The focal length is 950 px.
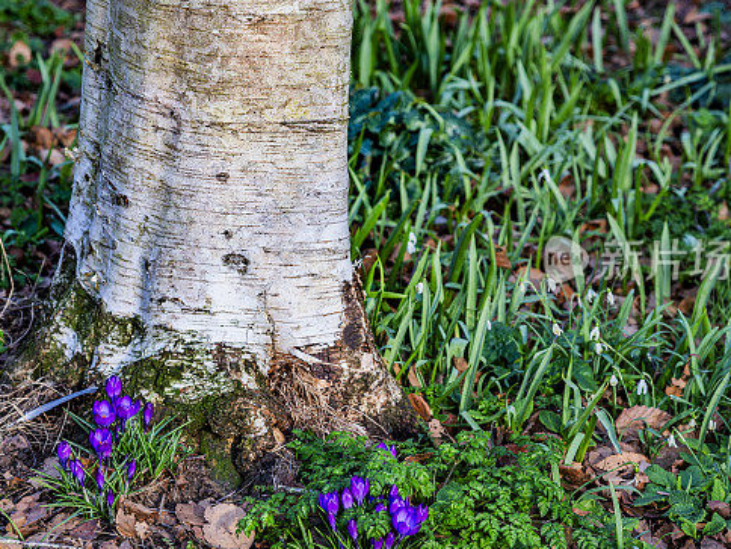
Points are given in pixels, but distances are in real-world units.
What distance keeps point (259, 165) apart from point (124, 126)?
340 mm

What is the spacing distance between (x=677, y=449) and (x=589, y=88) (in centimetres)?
177

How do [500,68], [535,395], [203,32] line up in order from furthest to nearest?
[500,68] → [535,395] → [203,32]

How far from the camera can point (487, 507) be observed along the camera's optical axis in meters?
2.12

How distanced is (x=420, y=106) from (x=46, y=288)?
1516 millimetres

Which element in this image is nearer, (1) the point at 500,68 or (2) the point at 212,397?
(2) the point at 212,397

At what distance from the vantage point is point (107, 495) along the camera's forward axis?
7.08 feet

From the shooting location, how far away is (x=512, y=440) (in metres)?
2.43

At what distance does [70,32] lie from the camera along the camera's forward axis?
431cm

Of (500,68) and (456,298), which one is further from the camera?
(500,68)

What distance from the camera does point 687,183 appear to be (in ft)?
11.8

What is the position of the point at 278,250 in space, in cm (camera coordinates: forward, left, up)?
(220, 20, 6)

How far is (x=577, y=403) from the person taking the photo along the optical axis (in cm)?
247

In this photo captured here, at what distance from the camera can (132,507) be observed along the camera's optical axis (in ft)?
7.02

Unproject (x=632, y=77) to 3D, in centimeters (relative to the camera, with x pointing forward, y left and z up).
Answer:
(402, -109, 81)

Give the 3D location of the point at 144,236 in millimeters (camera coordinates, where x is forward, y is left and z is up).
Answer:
(2207, 523, 89)

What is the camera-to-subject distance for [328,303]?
7.57 ft

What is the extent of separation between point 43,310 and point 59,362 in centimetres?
22

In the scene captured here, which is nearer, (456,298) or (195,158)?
(195,158)

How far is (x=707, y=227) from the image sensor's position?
3.37 m

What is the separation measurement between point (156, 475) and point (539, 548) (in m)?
0.88

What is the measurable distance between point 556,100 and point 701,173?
25.8 inches

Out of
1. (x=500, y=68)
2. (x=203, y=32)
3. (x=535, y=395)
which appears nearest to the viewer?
(x=203, y=32)
